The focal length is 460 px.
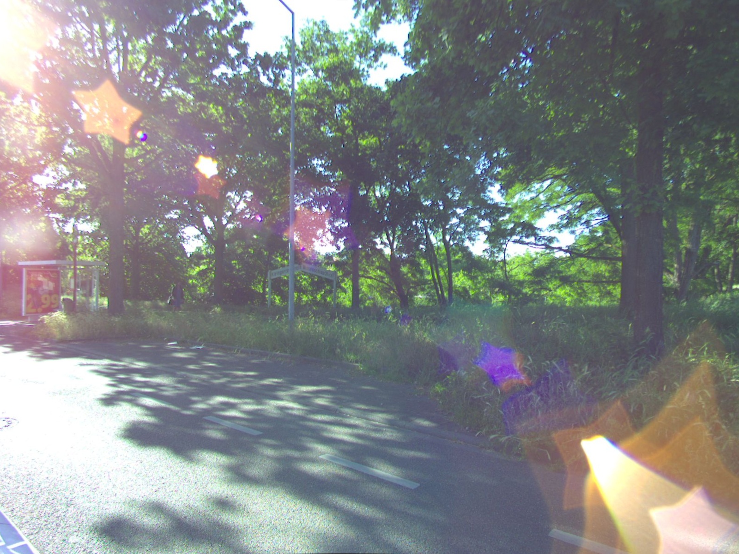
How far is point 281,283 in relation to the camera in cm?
2705

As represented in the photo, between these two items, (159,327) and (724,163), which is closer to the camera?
(724,163)

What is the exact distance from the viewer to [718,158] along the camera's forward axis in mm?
6667

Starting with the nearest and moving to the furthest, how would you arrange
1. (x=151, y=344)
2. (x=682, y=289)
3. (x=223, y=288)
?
(x=151, y=344) → (x=682, y=289) → (x=223, y=288)

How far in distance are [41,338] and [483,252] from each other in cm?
1968

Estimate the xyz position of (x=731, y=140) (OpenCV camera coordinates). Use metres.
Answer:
(5.21, -1.92, 6.92)

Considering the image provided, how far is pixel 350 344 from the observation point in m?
8.41

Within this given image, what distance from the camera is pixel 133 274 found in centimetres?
3128

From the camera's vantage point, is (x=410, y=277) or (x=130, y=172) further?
(x=410, y=277)

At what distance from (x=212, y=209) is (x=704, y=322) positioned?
2081 centimetres

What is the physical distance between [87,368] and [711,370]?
9.89 meters

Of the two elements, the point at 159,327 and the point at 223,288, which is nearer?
the point at 159,327

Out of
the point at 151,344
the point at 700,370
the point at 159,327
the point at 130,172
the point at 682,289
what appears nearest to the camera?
the point at 700,370

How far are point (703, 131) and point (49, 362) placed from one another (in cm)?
1131

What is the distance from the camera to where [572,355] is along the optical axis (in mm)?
5649

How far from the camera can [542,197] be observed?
29513 millimetres

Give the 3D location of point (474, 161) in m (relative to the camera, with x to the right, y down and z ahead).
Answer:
(1.06, -1.14, 4.73)

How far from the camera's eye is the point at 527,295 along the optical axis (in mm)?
24130

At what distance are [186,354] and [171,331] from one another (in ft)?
9.08

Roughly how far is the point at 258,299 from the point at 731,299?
21114mm

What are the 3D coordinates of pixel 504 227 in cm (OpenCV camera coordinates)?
(652, -234, 2276)

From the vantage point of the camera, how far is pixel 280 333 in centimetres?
1052

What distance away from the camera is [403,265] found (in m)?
20.7
